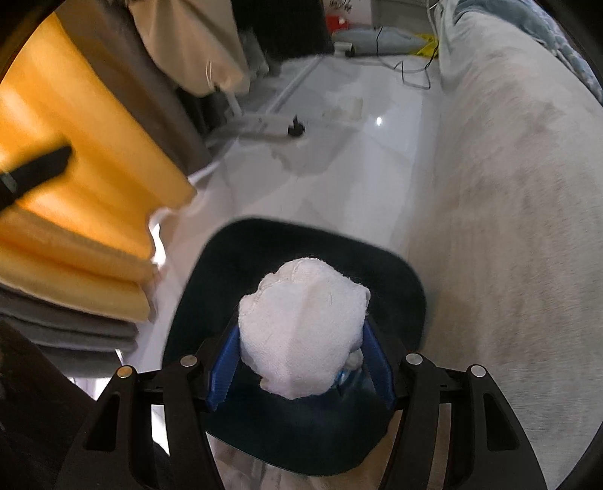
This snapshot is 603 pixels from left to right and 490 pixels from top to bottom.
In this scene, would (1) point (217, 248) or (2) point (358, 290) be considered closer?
(2) point (358, 290)

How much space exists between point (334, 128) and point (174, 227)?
559 mm

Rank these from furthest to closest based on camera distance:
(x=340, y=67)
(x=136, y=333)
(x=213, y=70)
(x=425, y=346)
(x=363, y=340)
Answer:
(x=340, y=67) > (x=136, y=333) > (x=213, y=70) > (x=425, y=346) > (x=363, y=340)

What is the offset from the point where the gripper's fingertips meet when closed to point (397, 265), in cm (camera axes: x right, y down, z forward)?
(8.1, -2.7, 5.6)

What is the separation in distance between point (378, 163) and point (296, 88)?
48.9cm

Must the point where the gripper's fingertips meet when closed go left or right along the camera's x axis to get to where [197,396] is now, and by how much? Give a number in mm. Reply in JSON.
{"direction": "left", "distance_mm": 34}

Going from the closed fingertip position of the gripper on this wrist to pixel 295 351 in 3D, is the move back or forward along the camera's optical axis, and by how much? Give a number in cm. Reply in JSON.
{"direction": "back", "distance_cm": 3.7}

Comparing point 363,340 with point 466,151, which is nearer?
point 363,340

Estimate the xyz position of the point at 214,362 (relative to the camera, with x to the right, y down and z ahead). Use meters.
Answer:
(-0.033, 0.041, 0.076)

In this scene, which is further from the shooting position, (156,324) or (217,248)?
(156,324)

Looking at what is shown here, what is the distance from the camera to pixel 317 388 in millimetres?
92

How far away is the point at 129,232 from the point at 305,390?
1.971ft

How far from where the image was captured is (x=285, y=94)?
0.696 m

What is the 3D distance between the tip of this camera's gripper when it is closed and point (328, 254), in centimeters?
9.1

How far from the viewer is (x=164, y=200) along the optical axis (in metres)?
0.538

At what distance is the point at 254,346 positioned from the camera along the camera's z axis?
9.9 cm

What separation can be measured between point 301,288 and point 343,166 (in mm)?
531

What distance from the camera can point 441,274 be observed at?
6.93 inches

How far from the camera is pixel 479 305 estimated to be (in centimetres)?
10.8

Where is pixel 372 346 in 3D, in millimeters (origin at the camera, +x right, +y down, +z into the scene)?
(31, 41, 92)

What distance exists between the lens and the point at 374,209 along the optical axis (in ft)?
1.692

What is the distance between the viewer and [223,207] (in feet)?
1.931

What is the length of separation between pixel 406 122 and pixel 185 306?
2.476 feet

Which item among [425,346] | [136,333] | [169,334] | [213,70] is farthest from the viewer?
[136,333]

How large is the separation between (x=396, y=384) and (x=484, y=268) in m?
0.107

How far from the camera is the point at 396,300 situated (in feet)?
0.604

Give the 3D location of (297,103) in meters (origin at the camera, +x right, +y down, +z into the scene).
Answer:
(-0.013, -0.532, 0.691)
